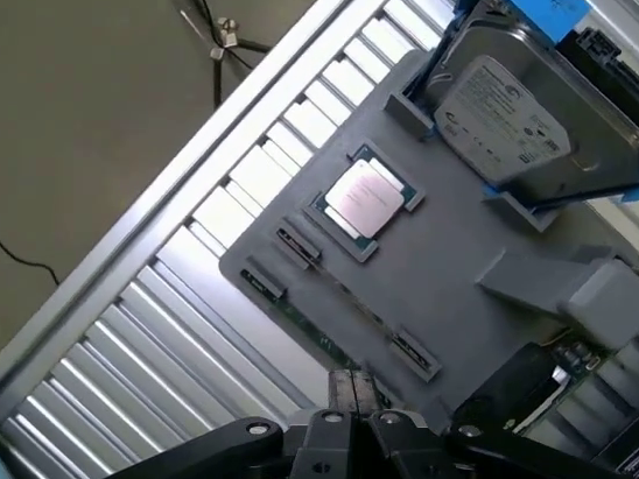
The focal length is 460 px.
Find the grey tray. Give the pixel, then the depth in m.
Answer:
[468, 239], 0.320 m

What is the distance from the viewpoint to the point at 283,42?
32.8 cm

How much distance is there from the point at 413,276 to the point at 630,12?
9.53 inches

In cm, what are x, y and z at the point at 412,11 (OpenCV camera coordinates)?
(6.5, -16.1, 32.8)

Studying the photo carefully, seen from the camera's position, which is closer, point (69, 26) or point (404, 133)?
point (404, 133)

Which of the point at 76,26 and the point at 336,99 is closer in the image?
the point at 336,99

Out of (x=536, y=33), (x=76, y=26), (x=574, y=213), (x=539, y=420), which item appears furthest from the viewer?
(x=76, y=26)

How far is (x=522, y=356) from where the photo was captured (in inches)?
11.29

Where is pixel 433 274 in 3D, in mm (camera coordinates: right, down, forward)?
(80, 25, 321)

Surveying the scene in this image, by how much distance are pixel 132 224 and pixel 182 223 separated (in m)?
0.036

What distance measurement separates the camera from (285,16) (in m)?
1.108

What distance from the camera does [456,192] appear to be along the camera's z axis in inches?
12.62

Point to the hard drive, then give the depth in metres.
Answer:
(514, 105), 0.212 metres

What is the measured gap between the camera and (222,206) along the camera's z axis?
333 mm

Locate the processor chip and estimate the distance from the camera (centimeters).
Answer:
[363, 198], 30.8 centimeters

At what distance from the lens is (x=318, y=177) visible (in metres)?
0.324

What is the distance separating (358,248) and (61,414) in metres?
0.256

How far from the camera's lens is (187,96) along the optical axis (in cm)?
113.1

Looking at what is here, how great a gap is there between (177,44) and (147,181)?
34.3 centimetres

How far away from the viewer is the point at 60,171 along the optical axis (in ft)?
3.791
